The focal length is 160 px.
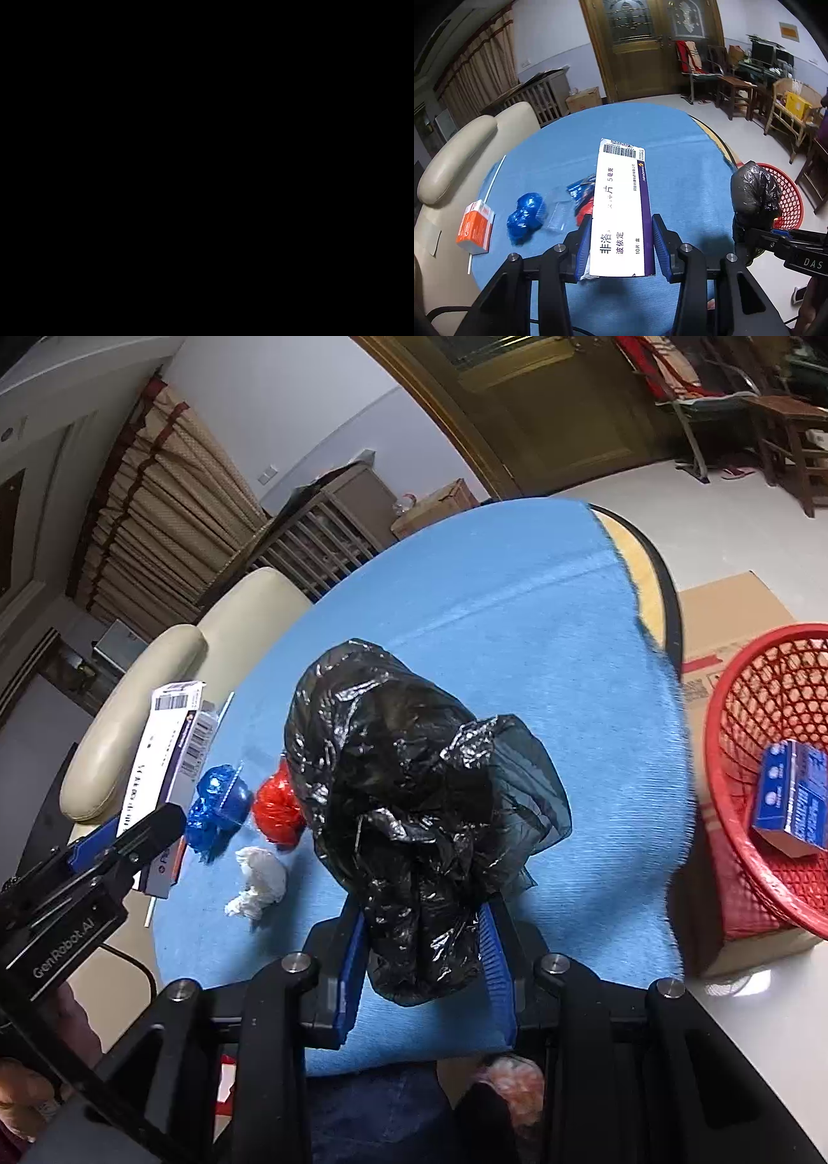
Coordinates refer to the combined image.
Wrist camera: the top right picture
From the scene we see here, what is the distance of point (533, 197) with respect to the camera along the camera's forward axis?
29.9 centimetres

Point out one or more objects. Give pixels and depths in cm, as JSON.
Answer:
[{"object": "long white medicine box", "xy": [621, 207], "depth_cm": 11.8}]

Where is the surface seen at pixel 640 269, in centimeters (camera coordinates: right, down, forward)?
(1.4, 6.2, 9.3)

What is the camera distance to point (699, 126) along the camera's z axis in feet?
1.467

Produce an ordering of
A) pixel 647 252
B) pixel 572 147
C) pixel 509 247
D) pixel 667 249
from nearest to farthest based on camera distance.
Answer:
pixel 667 249 → pixel 647 252 → pixel 509 247 → pixel 572 147

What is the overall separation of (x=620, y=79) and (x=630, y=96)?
0.371 meters

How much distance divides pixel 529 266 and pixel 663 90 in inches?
115.25

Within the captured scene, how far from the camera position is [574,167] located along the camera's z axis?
0.433m

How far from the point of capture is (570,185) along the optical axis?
383mm

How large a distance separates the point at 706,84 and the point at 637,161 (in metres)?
2.885

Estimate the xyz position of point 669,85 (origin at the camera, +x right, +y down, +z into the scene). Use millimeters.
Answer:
(851, -1581, 2318)

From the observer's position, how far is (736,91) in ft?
4.918

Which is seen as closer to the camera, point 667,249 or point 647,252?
point 667,249

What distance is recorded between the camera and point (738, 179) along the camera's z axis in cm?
12.4

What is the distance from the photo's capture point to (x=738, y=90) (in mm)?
1218

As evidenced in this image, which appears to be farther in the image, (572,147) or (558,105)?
(558,105)

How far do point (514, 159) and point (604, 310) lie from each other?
654 mm

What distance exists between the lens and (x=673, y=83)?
2276mm
